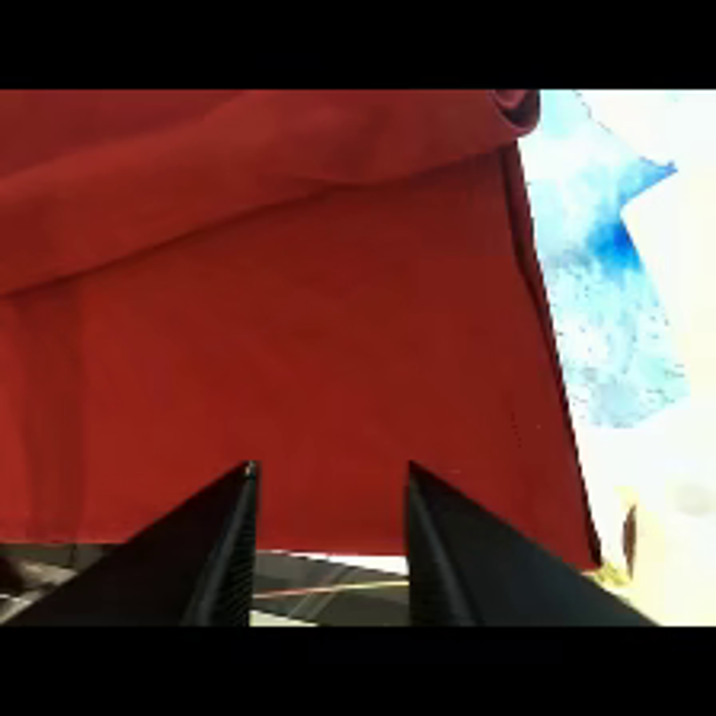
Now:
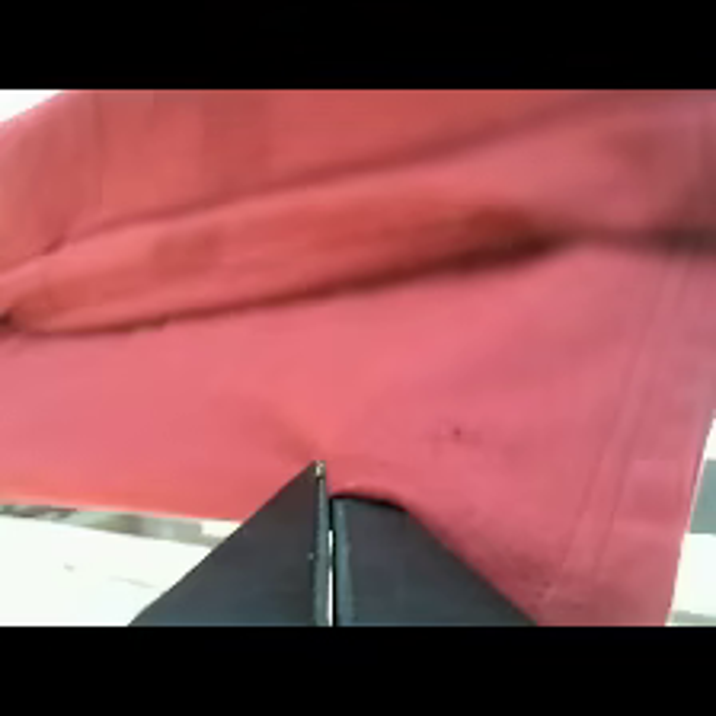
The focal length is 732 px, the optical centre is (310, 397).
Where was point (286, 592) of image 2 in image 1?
on the gripper
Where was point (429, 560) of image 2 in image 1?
on the gripper
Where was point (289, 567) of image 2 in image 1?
on the gripper
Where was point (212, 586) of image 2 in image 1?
on the gripper
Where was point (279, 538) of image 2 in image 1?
on the gripper
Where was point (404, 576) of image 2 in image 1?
on the gripper
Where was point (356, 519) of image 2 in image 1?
on the gripper
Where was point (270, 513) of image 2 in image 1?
on the gripper
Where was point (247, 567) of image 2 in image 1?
on the gripper
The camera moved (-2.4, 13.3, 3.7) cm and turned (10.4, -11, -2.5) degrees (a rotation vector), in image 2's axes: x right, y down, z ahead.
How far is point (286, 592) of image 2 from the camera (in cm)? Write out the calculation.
In image 1: it moves with the camera, so can't triangulate
Depth ≈ 10.5 cm
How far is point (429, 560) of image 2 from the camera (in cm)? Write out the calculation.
In image 1: it moves with the camera, so can't triangulate
Depth ≈ 11.5 cm
